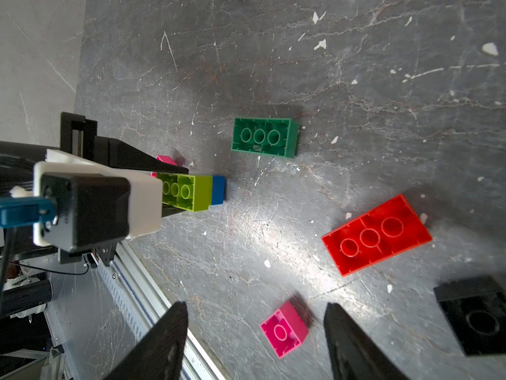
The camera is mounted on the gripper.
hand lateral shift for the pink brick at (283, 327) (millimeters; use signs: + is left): -22
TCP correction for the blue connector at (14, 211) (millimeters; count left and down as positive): [+99, -43]
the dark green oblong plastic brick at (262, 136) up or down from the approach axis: up
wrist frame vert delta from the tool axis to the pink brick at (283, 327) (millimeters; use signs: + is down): +109
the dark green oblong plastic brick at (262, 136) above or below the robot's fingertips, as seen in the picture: above
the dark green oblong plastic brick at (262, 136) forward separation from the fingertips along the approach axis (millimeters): 151
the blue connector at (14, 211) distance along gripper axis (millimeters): 9
